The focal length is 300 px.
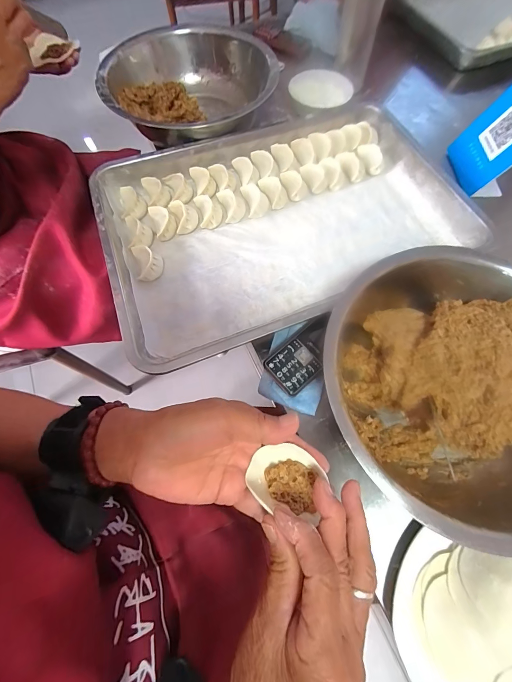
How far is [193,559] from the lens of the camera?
12.65 inches

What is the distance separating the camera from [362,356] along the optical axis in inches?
13.96

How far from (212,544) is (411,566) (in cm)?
20.1

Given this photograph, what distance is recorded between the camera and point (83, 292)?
48.9 centimetres

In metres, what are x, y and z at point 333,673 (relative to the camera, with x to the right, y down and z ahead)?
(0.041, 0.172, 0.164)

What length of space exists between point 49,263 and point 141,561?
1.333 ft

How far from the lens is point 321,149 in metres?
0.477

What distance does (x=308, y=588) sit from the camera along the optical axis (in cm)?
18.3

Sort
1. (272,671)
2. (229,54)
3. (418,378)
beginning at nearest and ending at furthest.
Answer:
(272,671) → (418,378) → (229,54)

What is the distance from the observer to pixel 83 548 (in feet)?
0.707

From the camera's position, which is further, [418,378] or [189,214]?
[189,214]

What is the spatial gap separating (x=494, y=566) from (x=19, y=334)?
2.202 ft

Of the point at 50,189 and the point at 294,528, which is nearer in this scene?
the point at 294,528

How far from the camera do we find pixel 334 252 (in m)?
0.433

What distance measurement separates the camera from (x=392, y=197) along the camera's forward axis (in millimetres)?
465

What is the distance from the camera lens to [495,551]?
0.233 meters

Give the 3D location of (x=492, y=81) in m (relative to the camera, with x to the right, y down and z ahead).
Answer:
(0.502, -0.553, 0.593)

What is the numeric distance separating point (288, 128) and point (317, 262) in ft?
0.809

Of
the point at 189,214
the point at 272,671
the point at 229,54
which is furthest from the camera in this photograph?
the point at 229,54

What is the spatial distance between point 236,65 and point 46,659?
74.4cm

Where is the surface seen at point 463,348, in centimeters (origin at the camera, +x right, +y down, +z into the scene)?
(20.5, 0.7, 29.0)

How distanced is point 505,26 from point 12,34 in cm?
90.5

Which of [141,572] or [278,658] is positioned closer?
[278,658]
